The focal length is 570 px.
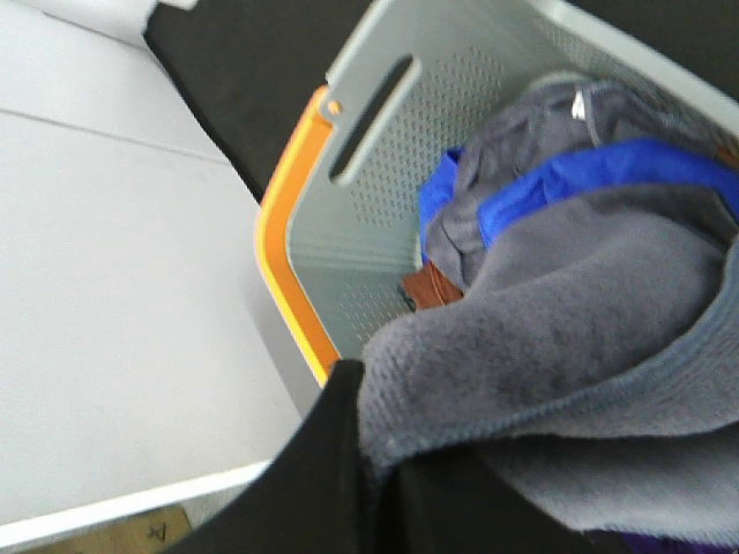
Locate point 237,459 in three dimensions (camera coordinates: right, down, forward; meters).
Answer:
(-0.098, 0.157, 0.431)

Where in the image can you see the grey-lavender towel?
[554, 335]

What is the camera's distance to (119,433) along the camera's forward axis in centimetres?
39.2

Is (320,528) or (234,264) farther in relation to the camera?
(234,264)

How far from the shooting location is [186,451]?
411 millimetres

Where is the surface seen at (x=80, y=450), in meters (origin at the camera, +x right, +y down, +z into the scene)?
(-0.183, 0.127, 0.368)

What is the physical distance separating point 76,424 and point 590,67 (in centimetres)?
41.7

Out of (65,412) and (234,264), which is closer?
(65,412)

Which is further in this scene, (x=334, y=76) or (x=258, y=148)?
(x=258, y=148)

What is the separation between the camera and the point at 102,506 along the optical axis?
35.1 cm

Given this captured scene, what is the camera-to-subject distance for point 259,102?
0.76 meters

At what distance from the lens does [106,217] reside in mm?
558

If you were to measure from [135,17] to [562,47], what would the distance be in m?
0.79

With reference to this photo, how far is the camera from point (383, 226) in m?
0.51

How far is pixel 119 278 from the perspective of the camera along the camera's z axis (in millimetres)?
504

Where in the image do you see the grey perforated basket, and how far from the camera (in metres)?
[381,221], 0.505 metres

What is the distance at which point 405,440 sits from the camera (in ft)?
0.28

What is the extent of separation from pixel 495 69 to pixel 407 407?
0.40 m

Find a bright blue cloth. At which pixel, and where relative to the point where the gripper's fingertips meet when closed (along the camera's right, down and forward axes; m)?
(577, 173), offset (0.139, -0.083, 0.258)

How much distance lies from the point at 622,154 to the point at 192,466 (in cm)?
35.9
